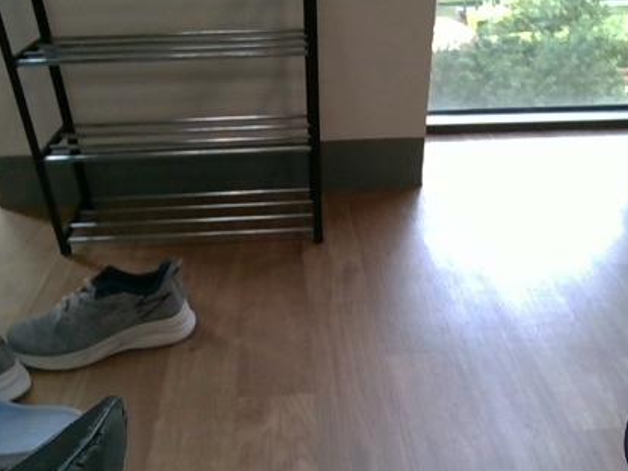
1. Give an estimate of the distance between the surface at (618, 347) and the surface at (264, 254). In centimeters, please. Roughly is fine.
approximately 62 centimeters
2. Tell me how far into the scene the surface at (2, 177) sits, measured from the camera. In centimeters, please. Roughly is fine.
approximately 132 centimeters
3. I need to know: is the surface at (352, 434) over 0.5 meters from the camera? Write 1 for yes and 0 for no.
1
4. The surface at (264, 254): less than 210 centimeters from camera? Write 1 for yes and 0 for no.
1
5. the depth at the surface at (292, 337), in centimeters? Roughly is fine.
approximately 92 centimeters
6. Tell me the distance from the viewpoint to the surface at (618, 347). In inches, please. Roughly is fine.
approximately 35 inches
